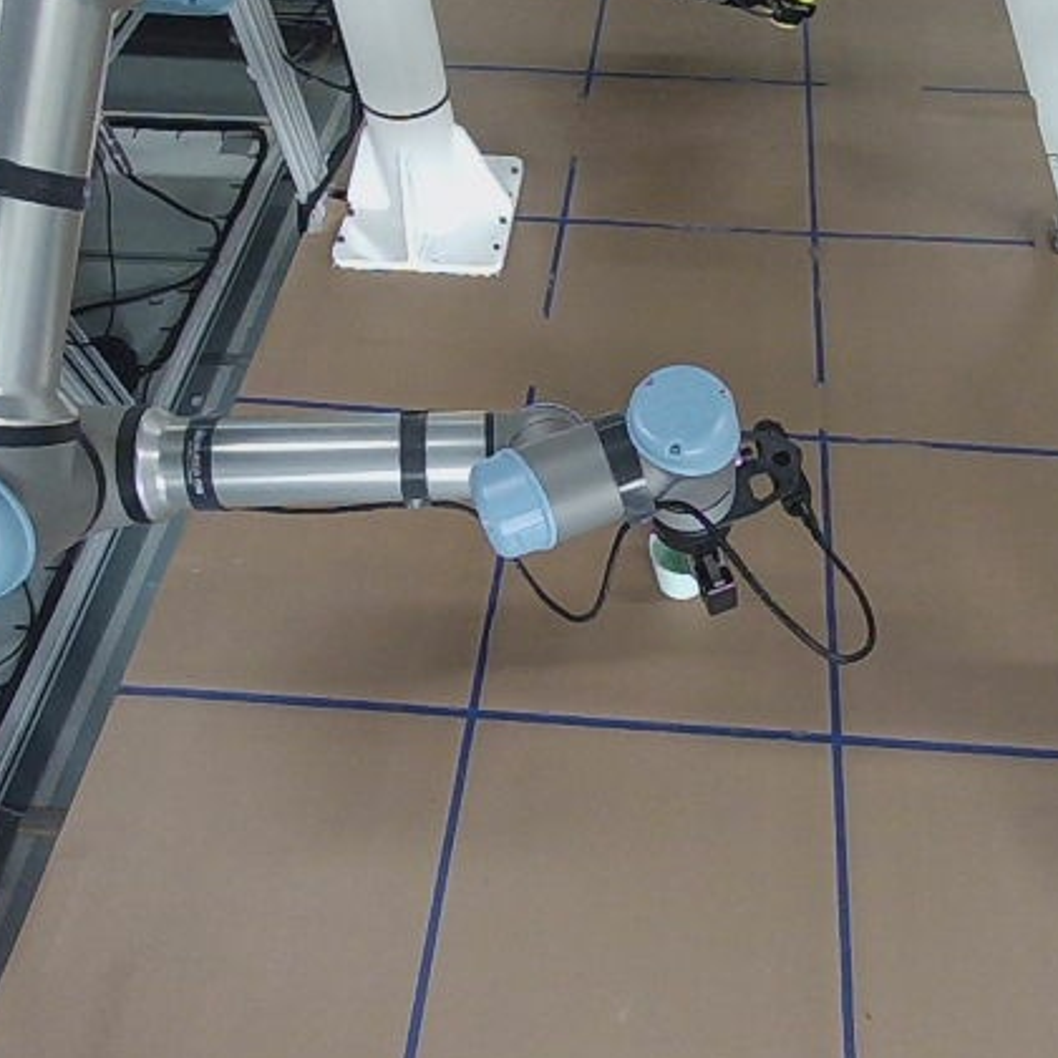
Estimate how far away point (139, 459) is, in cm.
70.6
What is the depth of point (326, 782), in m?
0.981
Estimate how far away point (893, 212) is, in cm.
149.8
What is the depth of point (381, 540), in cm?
114.8
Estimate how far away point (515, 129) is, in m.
1.619
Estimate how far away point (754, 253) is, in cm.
144.4
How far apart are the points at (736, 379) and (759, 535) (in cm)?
25.2
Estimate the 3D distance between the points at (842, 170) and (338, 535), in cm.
100.1
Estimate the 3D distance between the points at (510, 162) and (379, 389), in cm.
49.8
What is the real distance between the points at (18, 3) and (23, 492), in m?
0.286
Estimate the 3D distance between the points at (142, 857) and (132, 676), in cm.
20.2
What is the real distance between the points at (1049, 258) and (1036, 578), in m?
0.564
